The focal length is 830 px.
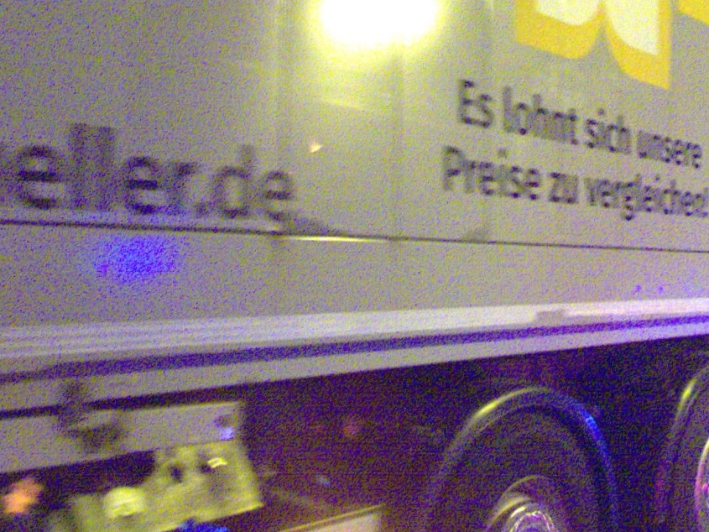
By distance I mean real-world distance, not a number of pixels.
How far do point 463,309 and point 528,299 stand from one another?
0.21 m

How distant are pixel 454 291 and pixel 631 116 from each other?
119 centimetres

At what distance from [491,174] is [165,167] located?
42.6 inches

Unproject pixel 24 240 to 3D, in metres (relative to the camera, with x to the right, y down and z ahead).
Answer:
(-0.60, -0.05, 1.47)

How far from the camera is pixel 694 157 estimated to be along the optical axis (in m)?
3.41

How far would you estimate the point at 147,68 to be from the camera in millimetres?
1575

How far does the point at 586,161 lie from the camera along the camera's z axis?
2956 millimetres

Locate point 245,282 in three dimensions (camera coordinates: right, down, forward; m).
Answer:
(-0.24, 0.03, 1.79)

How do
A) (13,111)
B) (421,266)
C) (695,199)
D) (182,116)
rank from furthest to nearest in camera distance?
(695,199), (421,266), (182,116), (13,111)

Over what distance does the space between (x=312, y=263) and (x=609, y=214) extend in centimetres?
151

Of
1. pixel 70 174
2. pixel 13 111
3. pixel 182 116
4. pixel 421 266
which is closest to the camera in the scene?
pixel 13 111

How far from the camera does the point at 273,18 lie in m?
1.86

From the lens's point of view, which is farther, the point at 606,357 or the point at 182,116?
the point at 606,357

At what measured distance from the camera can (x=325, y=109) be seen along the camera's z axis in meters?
1.97

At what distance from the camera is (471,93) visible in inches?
95.9

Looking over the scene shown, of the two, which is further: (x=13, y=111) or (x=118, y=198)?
(x=118, y=198)

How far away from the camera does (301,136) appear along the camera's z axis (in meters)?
1.96

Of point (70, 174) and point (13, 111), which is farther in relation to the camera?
point (70, 174)

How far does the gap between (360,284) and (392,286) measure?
260 mm

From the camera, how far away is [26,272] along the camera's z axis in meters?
1.48

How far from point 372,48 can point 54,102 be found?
832 mm

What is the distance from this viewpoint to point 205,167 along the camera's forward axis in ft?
5.86

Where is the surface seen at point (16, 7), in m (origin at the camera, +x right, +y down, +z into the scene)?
(-0.60, -0.44, 1.44)
